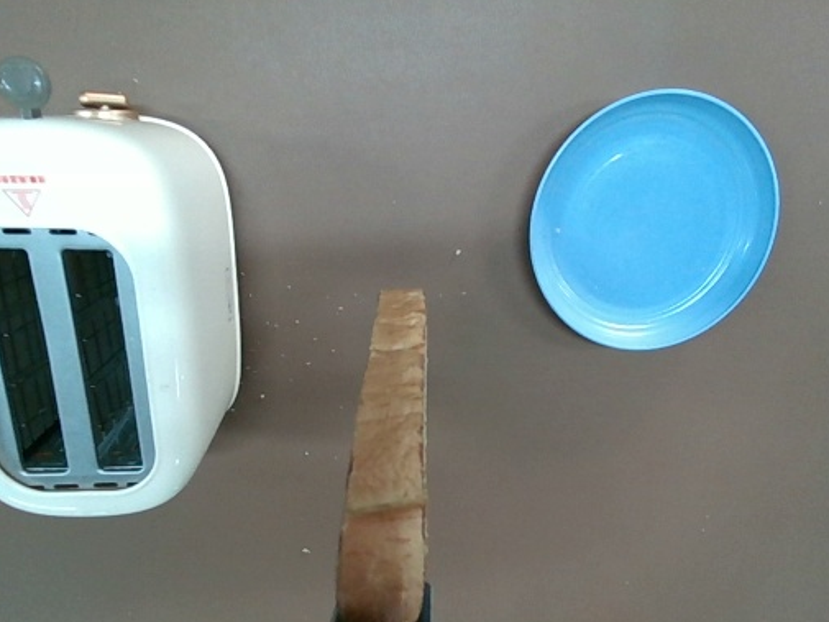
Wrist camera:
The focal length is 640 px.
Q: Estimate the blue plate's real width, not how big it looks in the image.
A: Around 19.7 centimetres, I'd say.
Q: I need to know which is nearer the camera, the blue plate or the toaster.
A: The closer one is the toaster.
